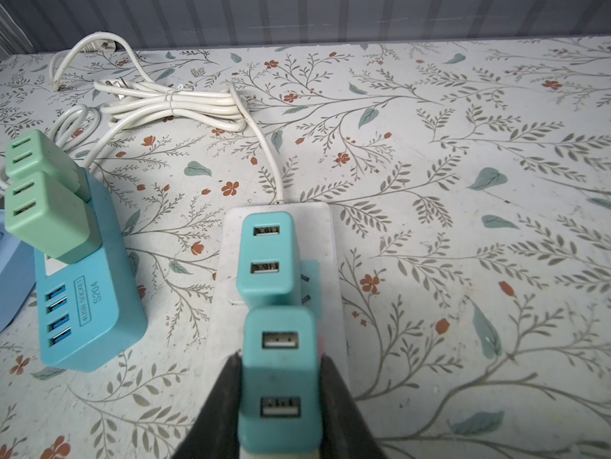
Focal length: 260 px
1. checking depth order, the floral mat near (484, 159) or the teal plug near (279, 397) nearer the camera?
The teal plug.
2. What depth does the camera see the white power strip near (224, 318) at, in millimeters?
151 millimeters.
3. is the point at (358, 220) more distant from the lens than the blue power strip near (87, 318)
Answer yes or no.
Yes.
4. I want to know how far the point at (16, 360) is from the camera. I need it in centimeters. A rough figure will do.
17 centimeters.
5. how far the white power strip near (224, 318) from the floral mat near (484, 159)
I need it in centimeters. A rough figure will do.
24 centimeters.
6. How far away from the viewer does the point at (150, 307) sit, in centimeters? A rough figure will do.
18 centimeters.
